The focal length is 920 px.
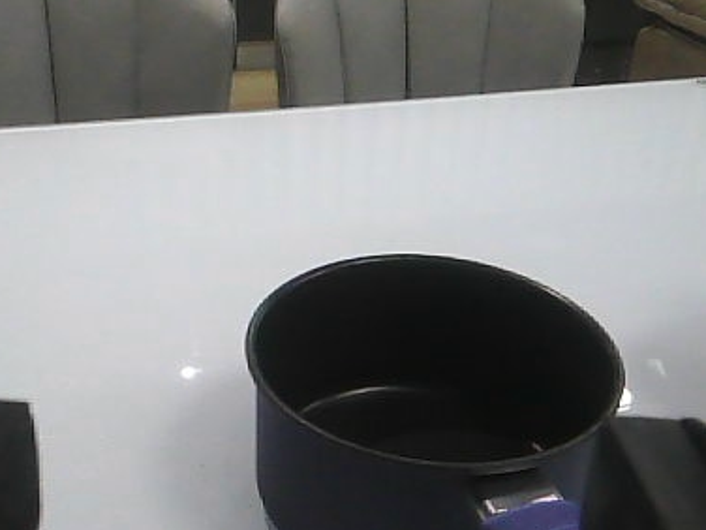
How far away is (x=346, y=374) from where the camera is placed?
20.34 inches

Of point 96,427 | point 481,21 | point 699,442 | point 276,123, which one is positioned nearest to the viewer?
point 699,442

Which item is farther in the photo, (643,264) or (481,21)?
(481,21)

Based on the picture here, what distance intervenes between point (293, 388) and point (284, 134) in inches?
17.30

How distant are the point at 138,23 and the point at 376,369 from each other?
91.1cm

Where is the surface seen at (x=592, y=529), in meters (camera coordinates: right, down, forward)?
(0.026, 0.029, 0.102)

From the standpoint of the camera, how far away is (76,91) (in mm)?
1315

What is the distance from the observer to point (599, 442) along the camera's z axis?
0.343ft

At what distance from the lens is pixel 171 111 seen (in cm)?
130.5

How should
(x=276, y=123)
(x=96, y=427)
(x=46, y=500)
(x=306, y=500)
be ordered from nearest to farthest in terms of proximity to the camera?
(x=306, y=500)
(x=46, y=500)
(x=96, y=427)
(x=276, y=123)

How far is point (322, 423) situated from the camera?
498 millimetres

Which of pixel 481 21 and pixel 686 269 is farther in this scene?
pixel 481 21

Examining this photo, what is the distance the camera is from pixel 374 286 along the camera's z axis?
0.492 m

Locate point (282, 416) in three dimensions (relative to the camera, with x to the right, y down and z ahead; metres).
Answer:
(-0.029, 0.062, 0.380)

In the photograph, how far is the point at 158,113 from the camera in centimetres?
131.4

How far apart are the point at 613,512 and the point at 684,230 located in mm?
692

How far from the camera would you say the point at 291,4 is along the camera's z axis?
126.3 cm

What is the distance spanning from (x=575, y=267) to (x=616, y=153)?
0.242 metres

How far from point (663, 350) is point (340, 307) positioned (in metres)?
0.223

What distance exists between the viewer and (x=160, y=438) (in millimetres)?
485

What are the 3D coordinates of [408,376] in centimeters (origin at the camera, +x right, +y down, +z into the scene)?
(3.1, 6.3, 52.2)

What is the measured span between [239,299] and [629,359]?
0.825ft

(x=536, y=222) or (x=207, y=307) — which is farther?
(x=536, y=222)
